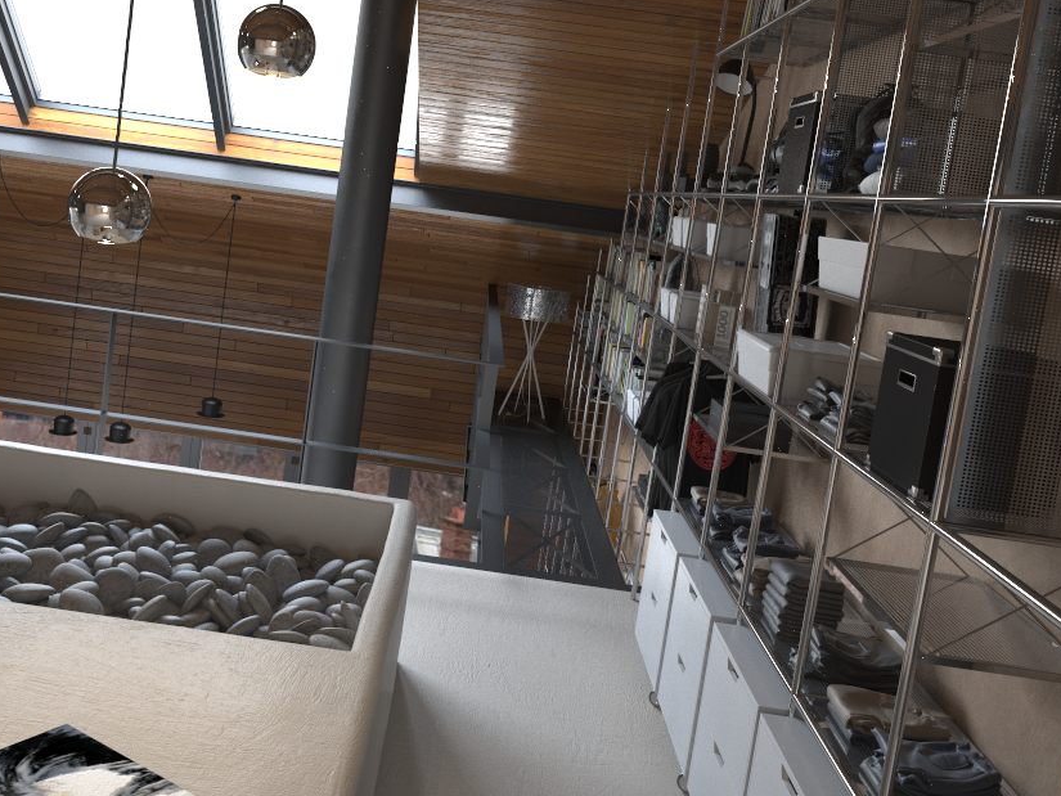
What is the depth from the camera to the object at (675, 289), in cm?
581.7
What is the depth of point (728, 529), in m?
3.886
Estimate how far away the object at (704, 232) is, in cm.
517.4
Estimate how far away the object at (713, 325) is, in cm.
447.3
